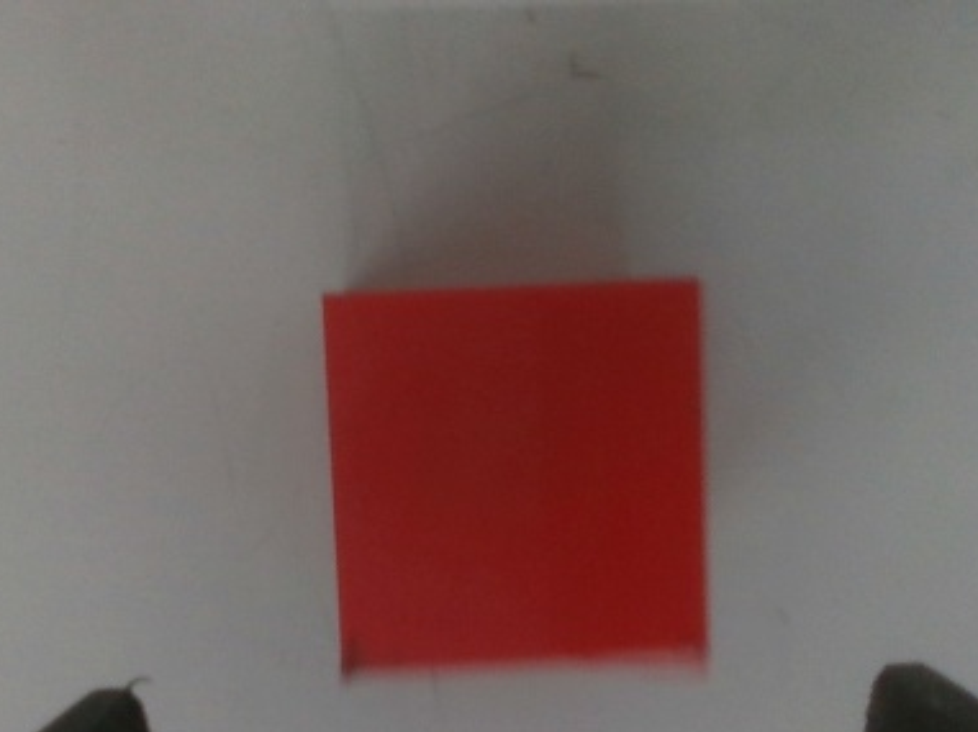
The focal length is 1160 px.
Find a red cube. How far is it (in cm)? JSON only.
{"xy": [512, 394], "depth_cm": 14.8}
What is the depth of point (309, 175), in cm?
19.1
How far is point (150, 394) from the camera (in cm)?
19.4
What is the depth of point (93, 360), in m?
0.19
